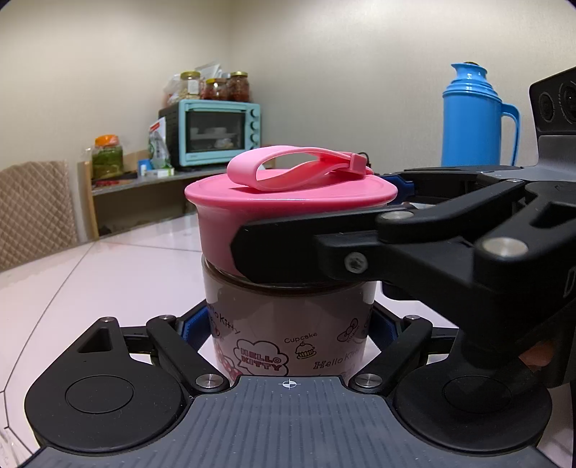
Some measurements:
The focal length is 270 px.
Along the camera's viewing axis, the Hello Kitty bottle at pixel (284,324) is 8.8cm out.
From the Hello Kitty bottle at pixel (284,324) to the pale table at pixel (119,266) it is 35.2cm.
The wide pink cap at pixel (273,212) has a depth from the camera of 7.8cm.
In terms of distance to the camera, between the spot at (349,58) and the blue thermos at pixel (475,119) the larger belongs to the spot at (349,58).
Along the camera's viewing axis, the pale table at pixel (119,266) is 33.7cm out.
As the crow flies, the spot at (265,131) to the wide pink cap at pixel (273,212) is 132.5cm.
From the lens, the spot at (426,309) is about 25.7cm away.
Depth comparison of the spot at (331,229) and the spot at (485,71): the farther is the spot at (485,71).
